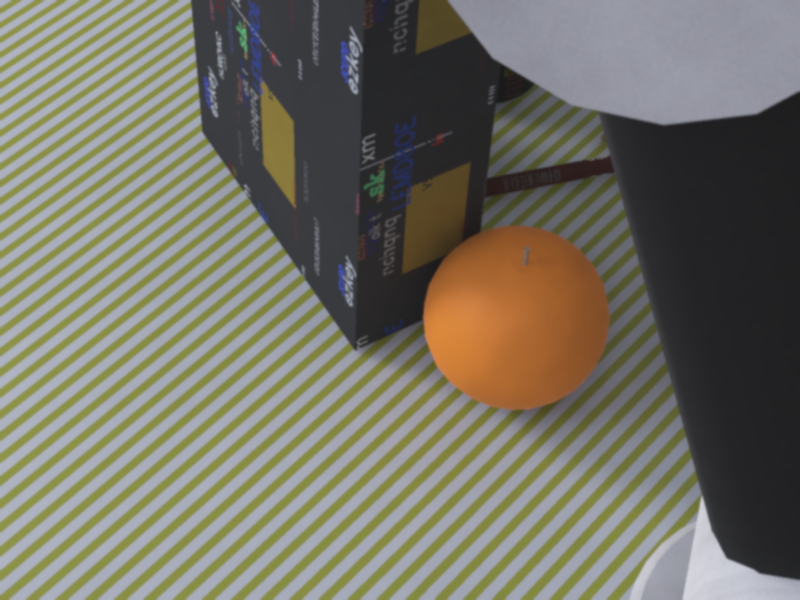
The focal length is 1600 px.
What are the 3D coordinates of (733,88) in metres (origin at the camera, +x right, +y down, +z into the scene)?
(0.071, -0.045, 0.341)

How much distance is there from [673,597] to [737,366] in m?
0.21

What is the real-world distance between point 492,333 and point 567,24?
33.3 cm

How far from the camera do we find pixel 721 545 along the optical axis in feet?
1.75

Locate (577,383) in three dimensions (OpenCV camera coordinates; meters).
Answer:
(0.076, 0.036, 0.688)

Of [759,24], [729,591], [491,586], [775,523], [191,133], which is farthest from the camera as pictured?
[191,133]

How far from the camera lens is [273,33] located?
662 mm

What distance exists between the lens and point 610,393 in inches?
28.57

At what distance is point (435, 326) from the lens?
2.247 feet

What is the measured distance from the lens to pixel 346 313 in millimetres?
723

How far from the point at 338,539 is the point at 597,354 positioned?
135 millimetres

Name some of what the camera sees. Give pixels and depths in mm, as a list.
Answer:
- pen (549,176): 794 mm

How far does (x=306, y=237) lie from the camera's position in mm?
731

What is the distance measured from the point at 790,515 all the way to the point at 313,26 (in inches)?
10.44

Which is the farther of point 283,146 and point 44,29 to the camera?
point 44,29

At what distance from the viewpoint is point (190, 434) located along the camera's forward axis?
27.70 inches

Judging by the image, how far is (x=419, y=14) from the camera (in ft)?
1.93

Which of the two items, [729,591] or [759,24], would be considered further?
[729,591]
